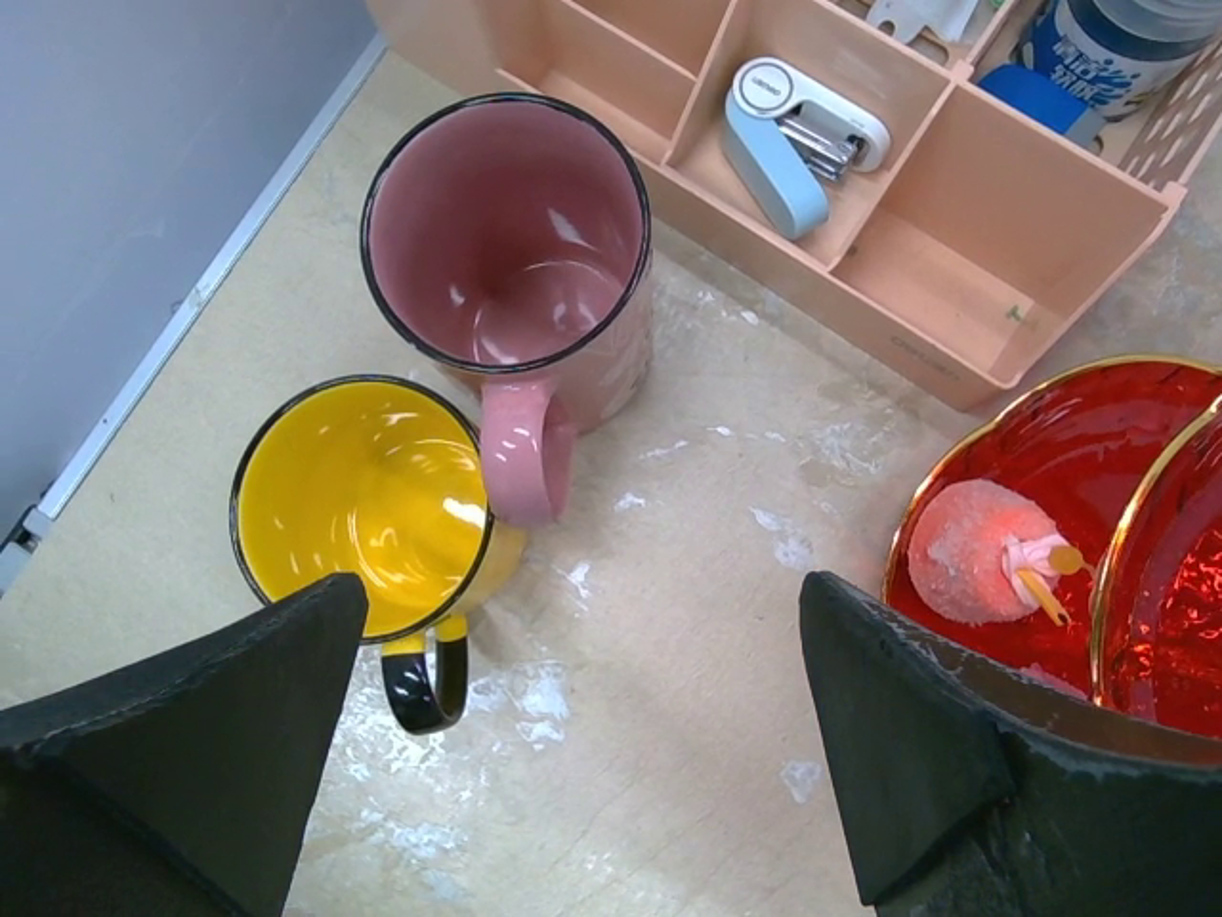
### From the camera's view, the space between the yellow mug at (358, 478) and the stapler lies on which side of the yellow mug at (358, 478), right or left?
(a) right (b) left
(a)

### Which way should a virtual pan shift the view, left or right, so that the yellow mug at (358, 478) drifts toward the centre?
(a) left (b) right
(a)

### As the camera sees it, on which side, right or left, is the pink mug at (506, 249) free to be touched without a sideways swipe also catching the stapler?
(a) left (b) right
(a)

